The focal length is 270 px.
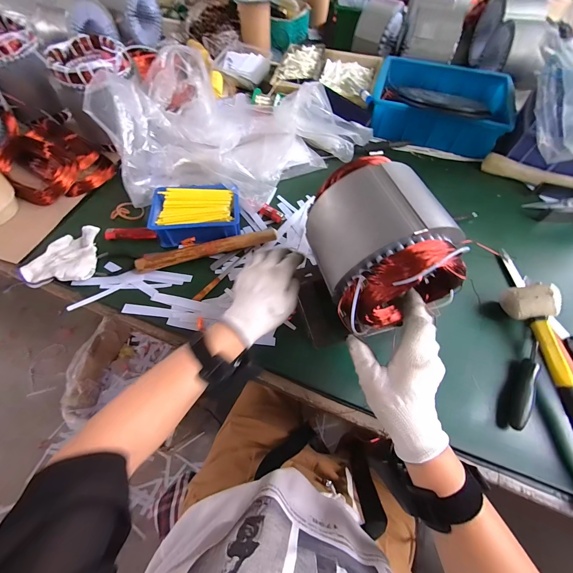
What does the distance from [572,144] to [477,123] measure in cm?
18.0

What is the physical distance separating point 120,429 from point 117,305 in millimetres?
236

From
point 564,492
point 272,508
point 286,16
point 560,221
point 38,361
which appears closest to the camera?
point 272,508

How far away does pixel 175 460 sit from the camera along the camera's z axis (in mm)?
1006

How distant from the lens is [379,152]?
0.632m

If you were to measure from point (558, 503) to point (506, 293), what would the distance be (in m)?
0.269

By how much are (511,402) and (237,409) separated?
0.473 m

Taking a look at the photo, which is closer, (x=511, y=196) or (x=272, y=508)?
(x=272, y=508)

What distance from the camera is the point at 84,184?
0.568 meters

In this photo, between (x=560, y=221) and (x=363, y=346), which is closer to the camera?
(x=363, y=346)

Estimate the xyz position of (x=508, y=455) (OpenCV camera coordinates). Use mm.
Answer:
(289, 220, 356)

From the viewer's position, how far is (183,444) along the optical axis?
40.98 inches

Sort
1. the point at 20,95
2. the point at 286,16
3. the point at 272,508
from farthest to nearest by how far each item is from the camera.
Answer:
the point at 286,16, the point at 20,95, the point at 272,508

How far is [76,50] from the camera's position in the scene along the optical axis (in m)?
0.554

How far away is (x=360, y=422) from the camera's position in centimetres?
36.5

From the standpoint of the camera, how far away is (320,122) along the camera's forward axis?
0.584 metres

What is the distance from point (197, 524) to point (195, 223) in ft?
1.396

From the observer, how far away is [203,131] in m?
0.534

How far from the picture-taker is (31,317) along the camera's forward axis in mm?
1291

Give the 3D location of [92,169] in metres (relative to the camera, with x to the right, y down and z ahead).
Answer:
(-0.413, -0.248, 0.582)

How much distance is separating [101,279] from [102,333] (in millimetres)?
615

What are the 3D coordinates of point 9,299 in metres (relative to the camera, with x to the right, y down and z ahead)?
(-1.346, 0.065, 1.330)

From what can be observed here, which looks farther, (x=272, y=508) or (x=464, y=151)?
(x=464, y=151)
